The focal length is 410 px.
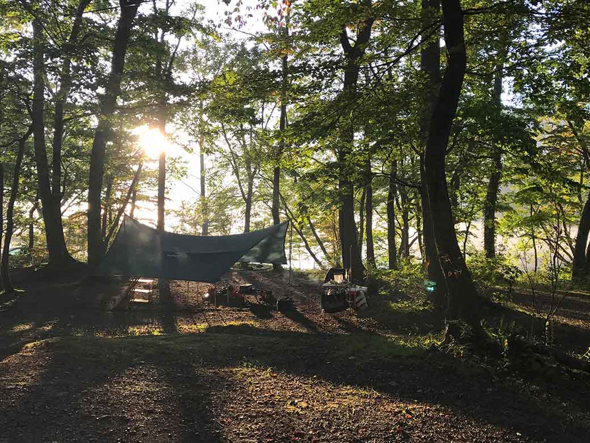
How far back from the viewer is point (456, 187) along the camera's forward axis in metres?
9.69

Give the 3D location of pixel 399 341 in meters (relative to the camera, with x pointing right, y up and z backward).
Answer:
(1.39, -1.59, -5.39)

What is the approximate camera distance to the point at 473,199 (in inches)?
346

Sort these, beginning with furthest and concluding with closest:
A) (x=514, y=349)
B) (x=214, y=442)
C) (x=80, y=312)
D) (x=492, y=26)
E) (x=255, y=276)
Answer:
(x=255, y=276) → (x=80, y=312) → (x=492, y=26) → (x=514, y=349) → (x=214, y=442)

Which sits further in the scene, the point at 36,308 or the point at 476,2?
the point at 36,308

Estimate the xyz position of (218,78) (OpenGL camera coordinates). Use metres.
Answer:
(-1.17, 2.18, -6.18)

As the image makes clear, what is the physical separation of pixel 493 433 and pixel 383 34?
21.3 feet

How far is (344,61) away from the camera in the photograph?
5.65 meters

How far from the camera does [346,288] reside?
867 cm

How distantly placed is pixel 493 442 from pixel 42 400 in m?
3.54

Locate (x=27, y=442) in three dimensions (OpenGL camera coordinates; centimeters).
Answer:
(-182, -150, -275)

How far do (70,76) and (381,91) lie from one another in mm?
5922

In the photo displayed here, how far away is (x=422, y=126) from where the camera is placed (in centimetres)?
633

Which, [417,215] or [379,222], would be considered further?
[379,222]

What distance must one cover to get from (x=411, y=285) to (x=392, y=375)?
434 cm

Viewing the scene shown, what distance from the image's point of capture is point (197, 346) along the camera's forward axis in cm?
545

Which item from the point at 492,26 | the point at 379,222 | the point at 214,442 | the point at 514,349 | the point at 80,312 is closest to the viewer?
the point at 214,442

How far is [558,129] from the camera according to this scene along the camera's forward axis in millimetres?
10822

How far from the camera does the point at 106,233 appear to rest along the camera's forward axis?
21.7 m

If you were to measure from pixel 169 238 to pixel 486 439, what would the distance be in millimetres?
8661

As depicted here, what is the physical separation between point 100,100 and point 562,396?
9.39m

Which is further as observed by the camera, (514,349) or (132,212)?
(132,212)

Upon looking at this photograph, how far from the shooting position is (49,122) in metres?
12.2
